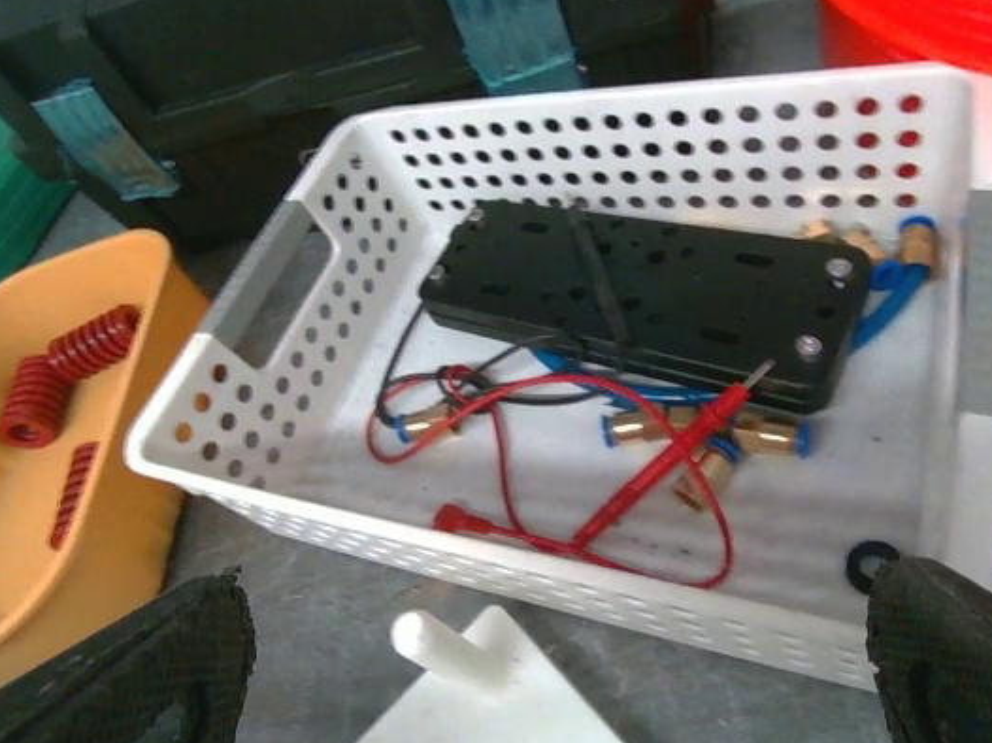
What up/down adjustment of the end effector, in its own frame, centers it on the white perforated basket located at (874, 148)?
1.5 cm up
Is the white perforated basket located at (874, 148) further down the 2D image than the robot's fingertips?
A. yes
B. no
B
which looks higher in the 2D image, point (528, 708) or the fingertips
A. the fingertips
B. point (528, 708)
A
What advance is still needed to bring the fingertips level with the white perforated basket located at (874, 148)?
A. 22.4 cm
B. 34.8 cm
A
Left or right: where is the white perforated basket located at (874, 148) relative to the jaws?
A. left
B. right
B
